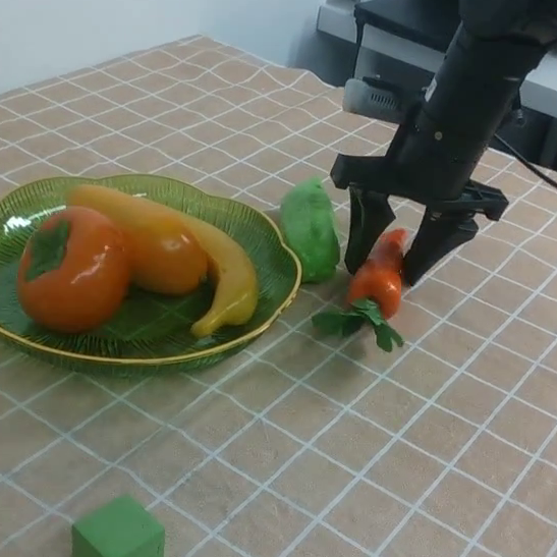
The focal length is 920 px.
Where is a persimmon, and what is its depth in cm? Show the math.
Pixel: (74, 267)
Edges: (57, 330), (93, 210)
Size in the image = √((93 − 57)² + (330 − 210)²) = 125 px
Physical size ≈ 9.1 cm
Depth = focal length × physical size ÷ size in the image = 920 × 9.1 ÷ 125 = 67.0 cm
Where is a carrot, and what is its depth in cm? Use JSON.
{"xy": [373, 299], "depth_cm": 69.7}
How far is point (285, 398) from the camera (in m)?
0.659
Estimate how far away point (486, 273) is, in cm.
84.8
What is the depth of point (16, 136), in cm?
93.6
